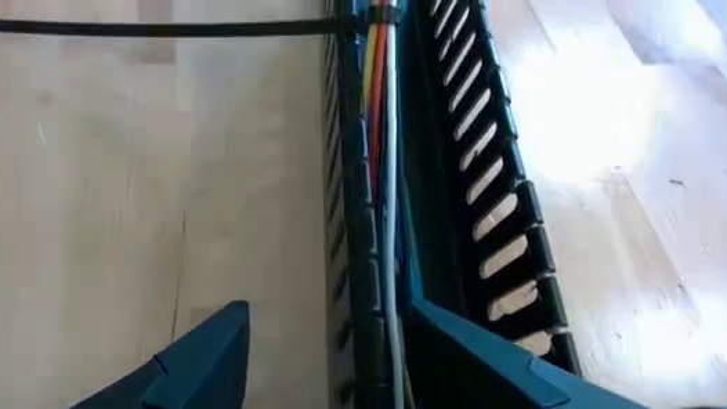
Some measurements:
In the eye-in-hand camera, the up/down gap between the gripper's aim and the ziptie located at (96, 29) is 0.08 m up.
The TCP must translate sideways to align with the ziptie located at (96, 29), by 0.10 m to the left.
The approach-axis offset between the TCP and the ziptie located at (96, 29) is 0.11 m.
